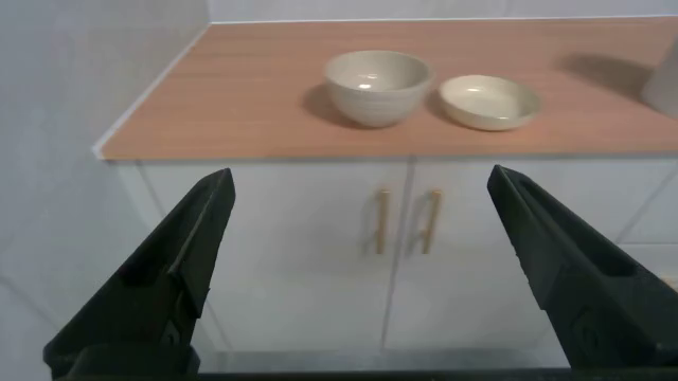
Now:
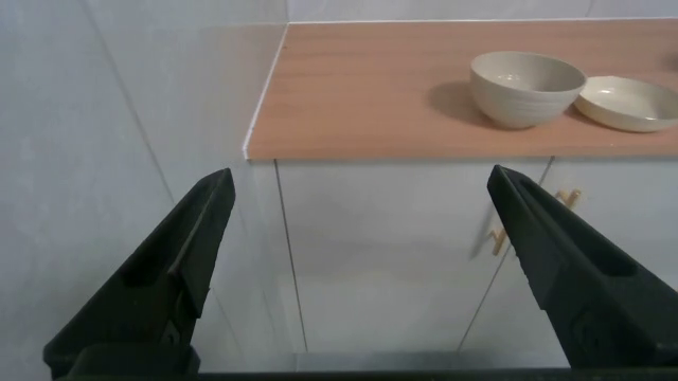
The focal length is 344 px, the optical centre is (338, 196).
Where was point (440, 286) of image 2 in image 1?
[338, 285]
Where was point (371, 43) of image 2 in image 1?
[285, 43]
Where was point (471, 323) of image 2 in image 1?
[384, 322]
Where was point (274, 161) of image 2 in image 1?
[137, 161]
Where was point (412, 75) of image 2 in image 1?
[307, 75]
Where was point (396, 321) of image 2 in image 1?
[307, 320]
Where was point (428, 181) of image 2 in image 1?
[287, 180]
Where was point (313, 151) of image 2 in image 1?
[162, 152]
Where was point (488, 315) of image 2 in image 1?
[399, 315]
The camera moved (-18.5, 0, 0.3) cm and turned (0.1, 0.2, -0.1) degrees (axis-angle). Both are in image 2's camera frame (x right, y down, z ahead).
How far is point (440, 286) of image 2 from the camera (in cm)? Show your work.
Same point in image 1: (338, 285)
Lens distortion: small
With the camera's turn undone = (338, 285) rotated by (-0.1, -0.2, 0.1) degrees = (337, 286)
Disparity in x = 337 - 440 = -103 px
Pixels from centre = 337 - 338 = -1 px
Depth = (focal length · move right - pixels from centre · move ahead) / disparity = (344 · (-18.5) - (-1) · 0.3) / (-103) = (-6364 - (-0.3)) / (-103) = -6363.7 / (-103) = 61.8 cm
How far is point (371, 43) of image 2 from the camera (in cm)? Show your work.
Same point in image 1: (285, 43)
Lens distortion: small
With the camera's turn undone = (285, 43) rotated by (-0.1, -0.2, 0.1) degrees = (284, 44)
Disparity in x = 284 - 371 = -87 px
Pixels from centre = 284 - 338 = -54 px
Depth = (focal length · move right - pixels from centre · move ahead) / disparity = (344 · (-18.5) - (-54) · 0.3) / (-87) = (-6364 - (-16.2)) / (-87) = -6347.8 / (-87) = 73.0 cm
